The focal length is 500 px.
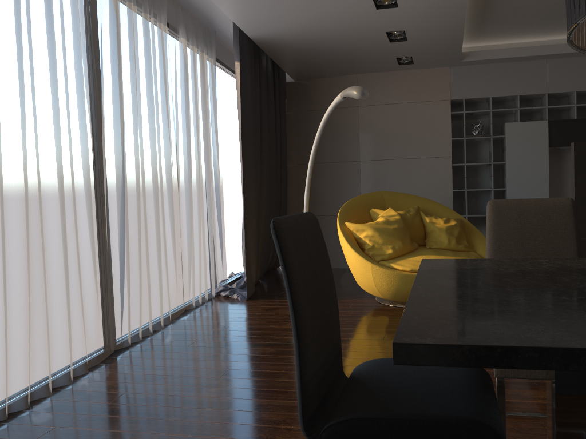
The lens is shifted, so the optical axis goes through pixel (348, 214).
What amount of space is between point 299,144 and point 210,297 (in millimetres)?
2623

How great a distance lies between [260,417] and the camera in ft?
7.57

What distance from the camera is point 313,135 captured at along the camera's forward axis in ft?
21.9

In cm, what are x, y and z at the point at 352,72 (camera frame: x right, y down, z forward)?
(5, -178, 630)

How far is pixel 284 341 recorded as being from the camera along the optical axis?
3469 millimetres

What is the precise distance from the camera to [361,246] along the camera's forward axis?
14.6ft

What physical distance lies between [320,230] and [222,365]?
71.5 inches

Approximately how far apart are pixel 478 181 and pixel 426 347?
592 cm

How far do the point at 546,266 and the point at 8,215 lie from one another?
243cm

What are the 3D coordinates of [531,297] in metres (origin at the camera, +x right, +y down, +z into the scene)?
(0.43, 0.20, 1.19)

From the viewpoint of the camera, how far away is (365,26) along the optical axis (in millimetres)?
4533

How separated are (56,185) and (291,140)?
4228 mm

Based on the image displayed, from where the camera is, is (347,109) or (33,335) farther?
(347,109)

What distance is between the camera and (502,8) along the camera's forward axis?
473 cm

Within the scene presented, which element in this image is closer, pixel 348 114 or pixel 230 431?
pixel 230 431

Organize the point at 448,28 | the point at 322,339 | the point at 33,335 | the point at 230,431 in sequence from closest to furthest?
1. the point at 322,339
2. the point at 230,431
3. the point at 33,335
4. the point at 448,28

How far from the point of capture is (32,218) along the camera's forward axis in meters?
2.58

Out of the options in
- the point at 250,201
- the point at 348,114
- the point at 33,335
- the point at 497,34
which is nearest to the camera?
the point at 33,335

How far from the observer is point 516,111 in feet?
20.4

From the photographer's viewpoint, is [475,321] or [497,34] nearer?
[475,321]

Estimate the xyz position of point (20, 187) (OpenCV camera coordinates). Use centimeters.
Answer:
(-160, -13, 246)

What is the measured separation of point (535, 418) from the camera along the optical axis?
7.21ft

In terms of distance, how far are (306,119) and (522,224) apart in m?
4.88
